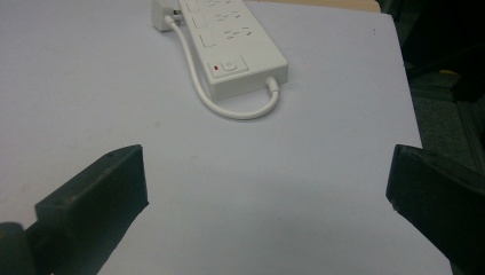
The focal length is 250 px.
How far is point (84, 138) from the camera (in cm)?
24.2
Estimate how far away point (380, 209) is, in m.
0.19
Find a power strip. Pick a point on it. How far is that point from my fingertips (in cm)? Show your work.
Where the fingertips would meet: at (261, 151), depth ≈ 11.2 cm
Power strip: at (241, 57), depth ≈ 26.7 cm
Ahead = object depth - fingertip depth = 26.7 - 11.2 = 15.5 cm
Right of the fingertips ≈ -0.9 cm
Down from the fingertips ≈ -9.1 cm
Distance = √(ahead² + right² + down²) = √(15.5² + (-0.9)² + (-9.1)²) = 18.0 cm
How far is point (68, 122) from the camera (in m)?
0.26
